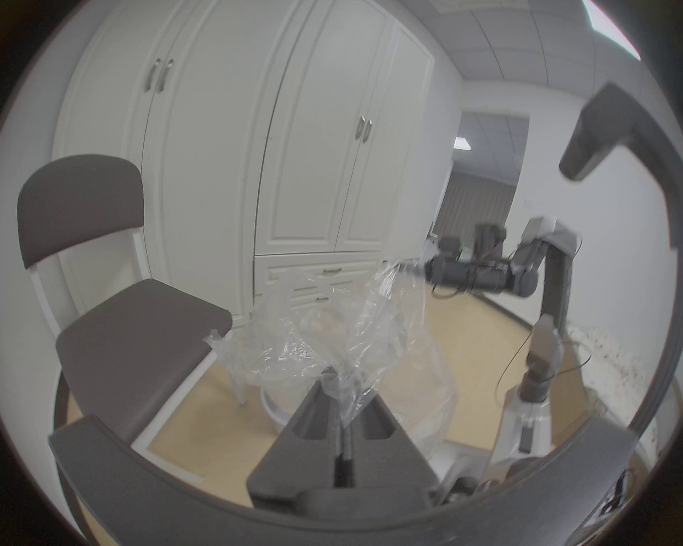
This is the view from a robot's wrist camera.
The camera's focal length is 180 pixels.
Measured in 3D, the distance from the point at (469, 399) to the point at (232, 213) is 136.2 centimetres.
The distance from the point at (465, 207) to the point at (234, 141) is 746.8 centimetres.
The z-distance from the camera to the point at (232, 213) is 57.2 centimetres.
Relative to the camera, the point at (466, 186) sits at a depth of 554.1 centimetres.
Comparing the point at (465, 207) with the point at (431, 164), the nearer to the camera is the point at (431, 164).
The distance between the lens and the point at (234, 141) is 46.0 centimetres.
